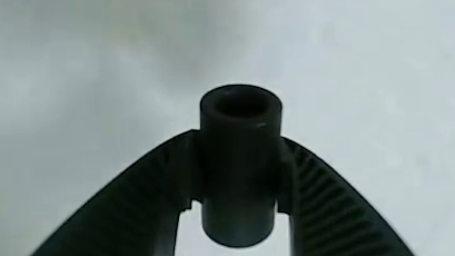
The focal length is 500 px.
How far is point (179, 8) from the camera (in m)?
0.151
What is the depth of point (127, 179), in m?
0.109
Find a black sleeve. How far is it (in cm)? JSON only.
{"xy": [241, 186], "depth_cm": 11.9}
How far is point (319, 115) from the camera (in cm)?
16.4
